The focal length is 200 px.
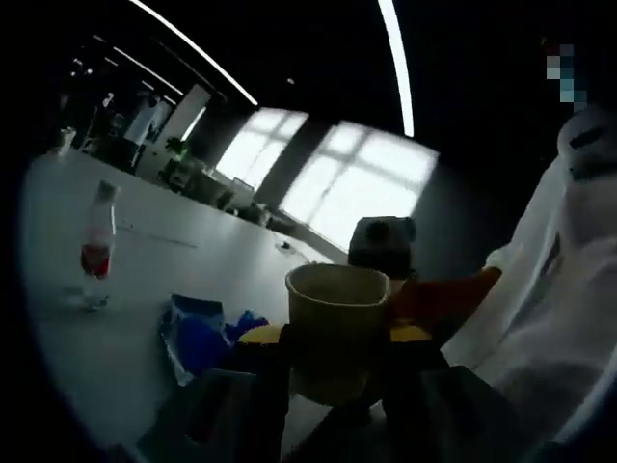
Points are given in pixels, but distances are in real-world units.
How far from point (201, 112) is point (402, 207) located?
5452 mm

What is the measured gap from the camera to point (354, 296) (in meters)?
0.14

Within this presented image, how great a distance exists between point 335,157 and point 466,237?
7.063ft

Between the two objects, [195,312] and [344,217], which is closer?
[195,312]

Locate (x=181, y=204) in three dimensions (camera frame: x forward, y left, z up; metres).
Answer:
(0.802, 0.722, 0.168)

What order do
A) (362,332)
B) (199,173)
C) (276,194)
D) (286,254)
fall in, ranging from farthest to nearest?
(276,194), (199,173), (286,254), (362,332)

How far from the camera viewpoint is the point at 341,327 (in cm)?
9.2

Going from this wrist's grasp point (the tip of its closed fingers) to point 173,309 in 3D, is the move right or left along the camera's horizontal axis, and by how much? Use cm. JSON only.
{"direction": "left", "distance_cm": 26.1}

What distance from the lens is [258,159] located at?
343.4 centimetres

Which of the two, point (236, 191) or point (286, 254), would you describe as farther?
point (236, 191)

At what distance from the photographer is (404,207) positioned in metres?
2.46

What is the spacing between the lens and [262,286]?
601mm

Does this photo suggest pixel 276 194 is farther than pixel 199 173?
Yes

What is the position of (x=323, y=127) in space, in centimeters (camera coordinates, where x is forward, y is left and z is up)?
(313.4, 9.5, 188.3)

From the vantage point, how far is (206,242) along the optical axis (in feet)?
2.07

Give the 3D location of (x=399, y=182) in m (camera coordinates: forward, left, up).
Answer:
(2.543, -0.939, 0.738)

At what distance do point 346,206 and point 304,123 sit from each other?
1.88 meters

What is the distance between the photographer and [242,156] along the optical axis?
3612 mm

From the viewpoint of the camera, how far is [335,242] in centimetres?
268.3

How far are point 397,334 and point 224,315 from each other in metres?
0.37

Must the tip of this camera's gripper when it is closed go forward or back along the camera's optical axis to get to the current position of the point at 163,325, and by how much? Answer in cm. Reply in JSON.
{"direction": "forward", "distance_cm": 8.8}

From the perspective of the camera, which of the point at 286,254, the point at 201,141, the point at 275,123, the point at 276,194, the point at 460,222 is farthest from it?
the point at 201,141

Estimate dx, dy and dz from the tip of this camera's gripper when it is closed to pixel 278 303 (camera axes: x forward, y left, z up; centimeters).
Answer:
(44.1, 14.6, -13.9)

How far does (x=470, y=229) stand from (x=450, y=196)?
496mm

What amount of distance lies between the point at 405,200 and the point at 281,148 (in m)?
2.31

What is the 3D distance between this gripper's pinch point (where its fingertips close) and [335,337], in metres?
0.03

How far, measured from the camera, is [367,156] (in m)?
2.77
